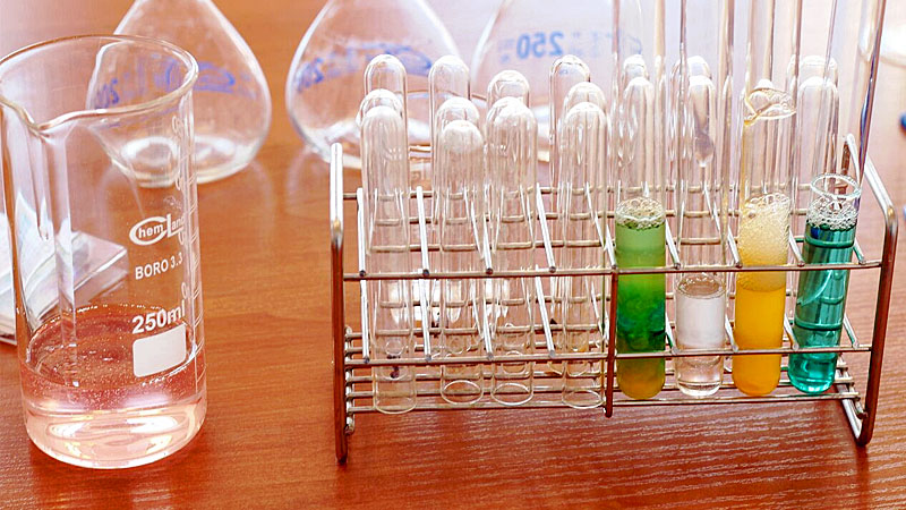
[request] Quick one: depth of the yellow liquid test tube at (760, 292)?
[reply] 0.684 m
[request] From the camera, how far is the green liquid test tube at (641, 296)?
[reply] 0.683 m
[request] Please tell me the depth of the empty test tube at (560, 91) as seen from the camera.
[reply] 0.702 m
